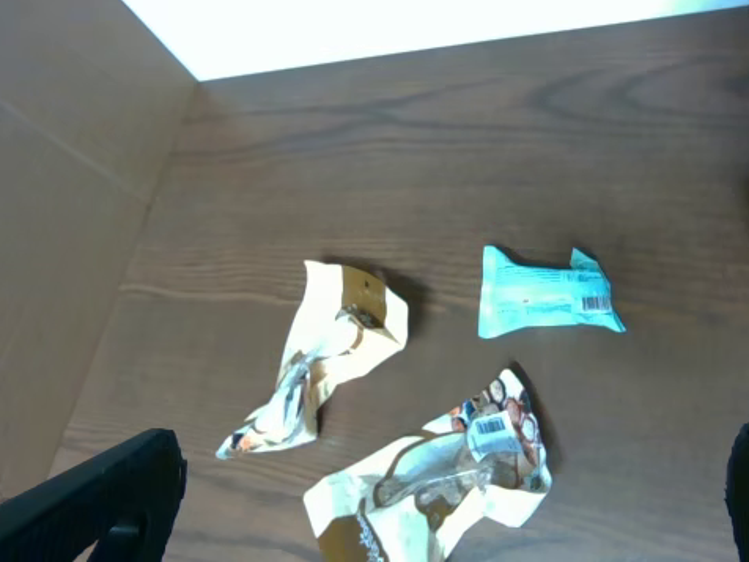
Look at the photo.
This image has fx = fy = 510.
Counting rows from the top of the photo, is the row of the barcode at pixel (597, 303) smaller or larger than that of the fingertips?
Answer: smaller
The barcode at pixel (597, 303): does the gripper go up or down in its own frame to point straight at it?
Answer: down
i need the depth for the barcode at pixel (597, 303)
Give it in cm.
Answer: 42.7 centimetres
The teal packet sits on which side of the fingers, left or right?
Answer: right
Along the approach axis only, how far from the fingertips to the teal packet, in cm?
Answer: 32.0 centimetres
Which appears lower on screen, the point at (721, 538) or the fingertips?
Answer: the point at (721, 538)
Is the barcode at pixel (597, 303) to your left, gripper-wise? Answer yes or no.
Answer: no
